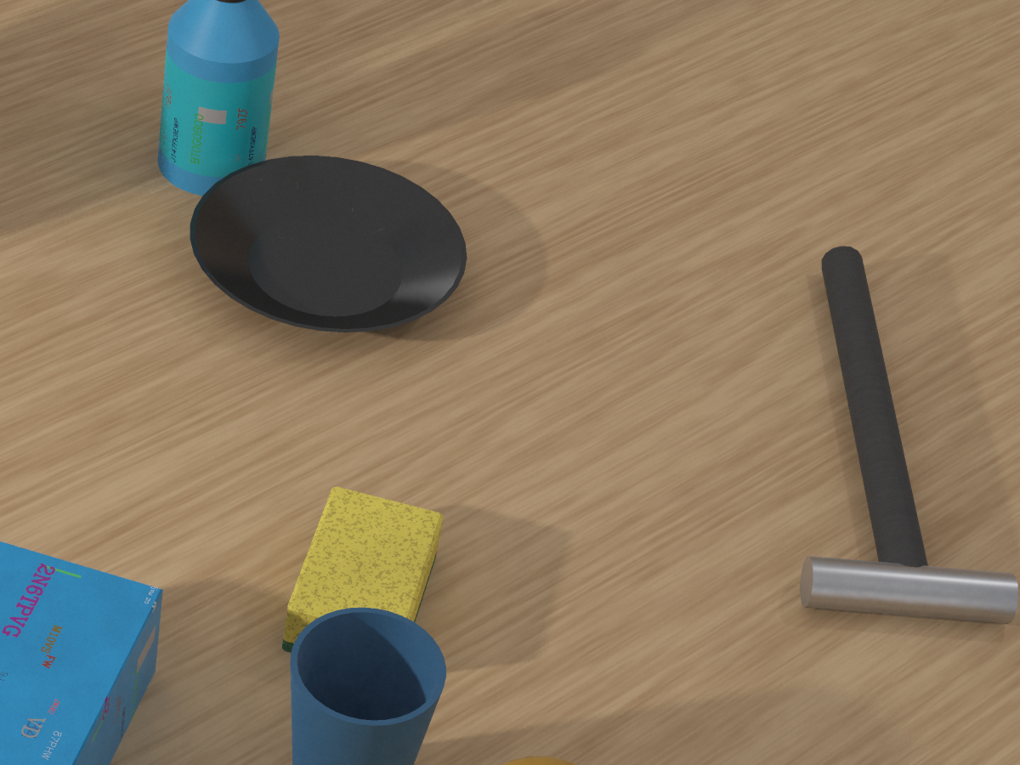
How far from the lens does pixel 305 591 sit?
1268mm

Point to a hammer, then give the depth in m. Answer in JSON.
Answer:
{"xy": [887, 489], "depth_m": 1.400}

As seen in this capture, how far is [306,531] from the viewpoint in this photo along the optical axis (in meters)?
1.34

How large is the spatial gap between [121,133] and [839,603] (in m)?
0.53

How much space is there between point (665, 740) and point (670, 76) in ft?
1.87

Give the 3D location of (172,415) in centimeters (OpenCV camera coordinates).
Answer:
(-18.1, 1.8, 139.3)

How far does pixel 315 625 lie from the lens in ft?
3.84

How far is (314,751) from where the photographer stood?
115.9 centimetres

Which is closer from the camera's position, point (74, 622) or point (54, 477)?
point (74, 622)

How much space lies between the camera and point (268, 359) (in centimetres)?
143.7

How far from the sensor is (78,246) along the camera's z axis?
148.4cm

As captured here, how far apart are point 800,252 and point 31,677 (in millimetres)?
610

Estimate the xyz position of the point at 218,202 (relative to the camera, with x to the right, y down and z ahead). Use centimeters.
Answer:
(-16.8, -10.4, 150.3)

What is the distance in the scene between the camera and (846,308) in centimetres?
151.2

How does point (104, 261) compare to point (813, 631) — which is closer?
point (813, 631)

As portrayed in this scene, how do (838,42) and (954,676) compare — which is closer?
(954,676)

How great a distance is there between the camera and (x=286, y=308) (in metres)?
1.46

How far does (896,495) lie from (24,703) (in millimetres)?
494
